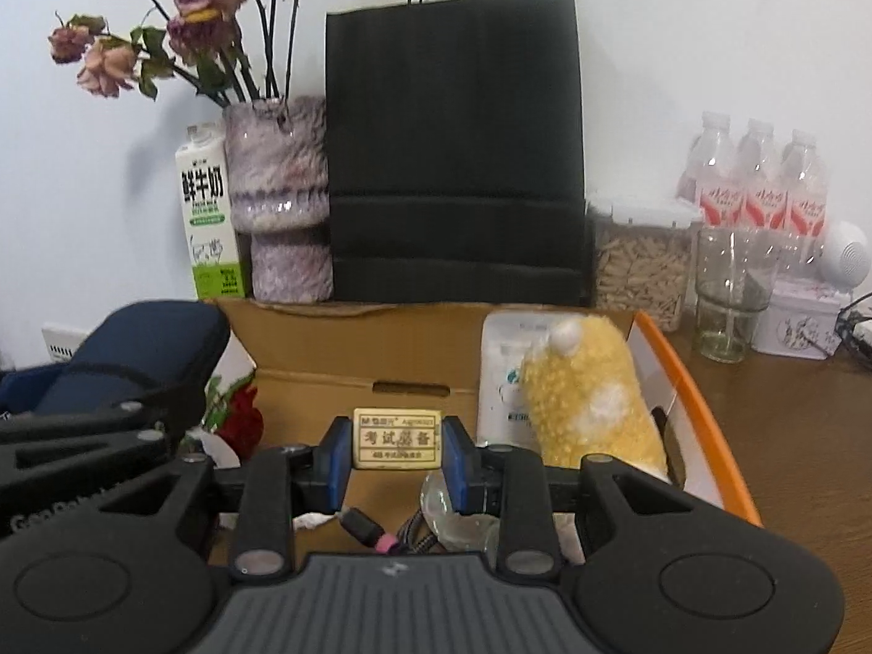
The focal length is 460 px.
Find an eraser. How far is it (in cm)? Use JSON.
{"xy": [396, 438], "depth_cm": 13.0}
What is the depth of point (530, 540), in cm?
6.2
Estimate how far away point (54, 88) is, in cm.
68.2
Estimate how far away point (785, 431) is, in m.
0.242
